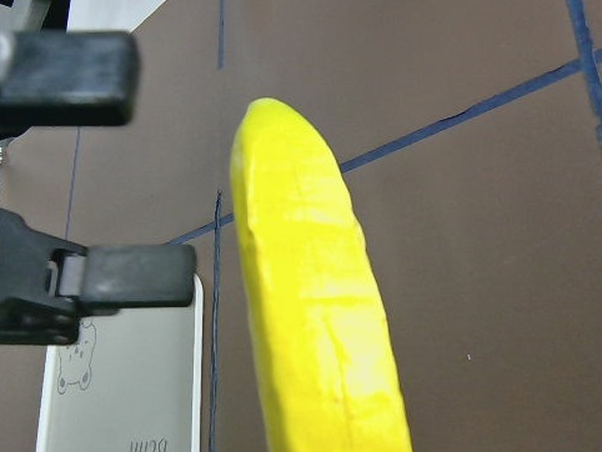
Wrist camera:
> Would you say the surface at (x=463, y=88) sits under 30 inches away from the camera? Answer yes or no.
yes
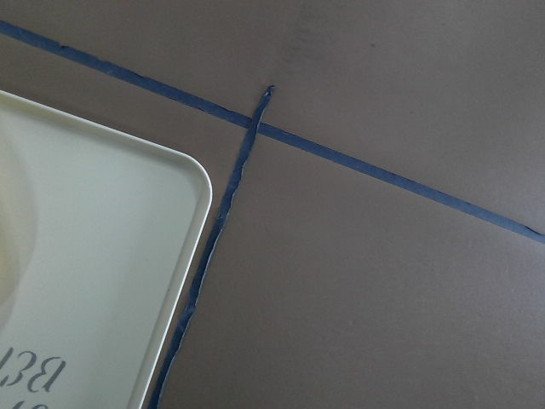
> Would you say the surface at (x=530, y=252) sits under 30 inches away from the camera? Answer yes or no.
yes
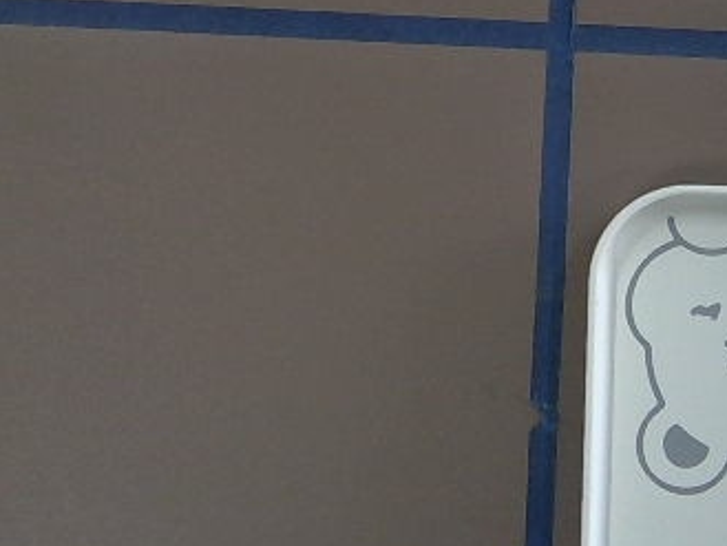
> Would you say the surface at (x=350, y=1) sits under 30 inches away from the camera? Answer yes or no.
yes
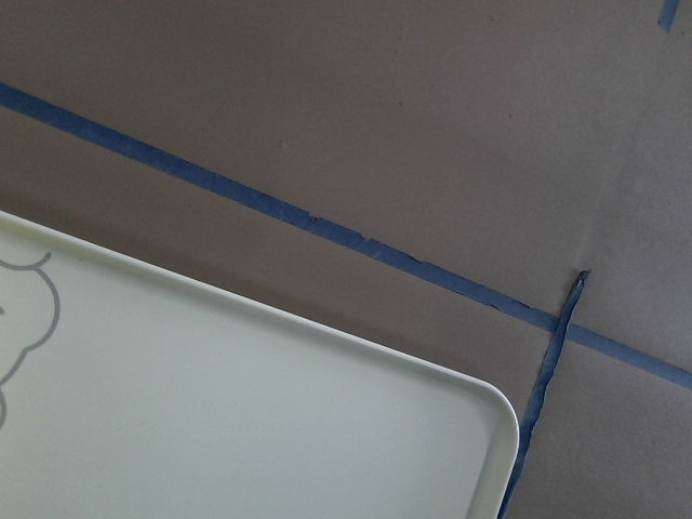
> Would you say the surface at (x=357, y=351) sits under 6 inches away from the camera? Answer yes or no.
no
